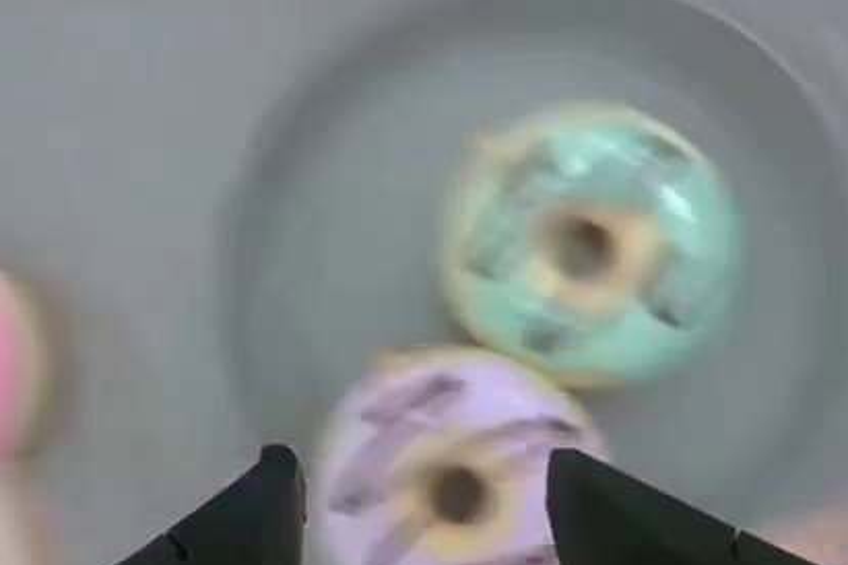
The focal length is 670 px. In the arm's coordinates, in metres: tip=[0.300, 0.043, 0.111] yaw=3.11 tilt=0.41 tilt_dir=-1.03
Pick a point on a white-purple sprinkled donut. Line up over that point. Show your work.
White-purple sprinkled donut: pixel (454, 497)
Where the gripper would land: (464, 421)
Gap right in the image ≈ -0.002 m
Gap up in the image ≈ -0.021 m
Image right, in the arm's axes = (cos(yaw), sin(yaw)) = (cos(3.11), sin(3.11)) = (-1.000, 0.032)
Image up, in the arm's axes = (-sin(yaw), cos(yaw)) = (-0.032, -1.000)
Move = gap right × image right + gap up × image up = -0.002 × (-1.000, 0.032) + (-0.021) × (-0.032, -1.000) = (0.003, 0.021) m
Target = tip + move = (0.300, 0.043) + (0.003, 0.021) = (0.303, 0.064) m
Distance to move = √(0.003² + 0.021²) = 0.021 m
Lined up to begin with (within 0.02 m)? 0.021 ≥ 0.02, so no
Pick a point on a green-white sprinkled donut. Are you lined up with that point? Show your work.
Green-white sprinkled donut: pixel (589, 244)
Where the gripper would land: (464, 421)
Gap right in the image ≈ 0.033 m
Gap up in the image ≈ 0.050 m
Image right, in the arm's axes = (cos(yaw), sin(yaw)) = (cos(3.11), sin(3.11)) = (-1.000, 0.032)
Image up, in the arm's axes = (-sin(yaw), cos(yaw)) = (-0.032, -1.000)
Move = gap right × image right + gap up × image up = 0.033 × (-1.000, 0.032) + 0.050 × (-0.032, -1.000) = (-0.035, -0.049) m
Target = tip + move = (0.300, 0.043) + (-0.035, -0.049) = (0.265, -0.006) m
Distance to move = √((-0.035)² + (-0.049)²) = 0.060 m
Lined up (within 0.02 m)? 0.060 ≥ 0.02, so no
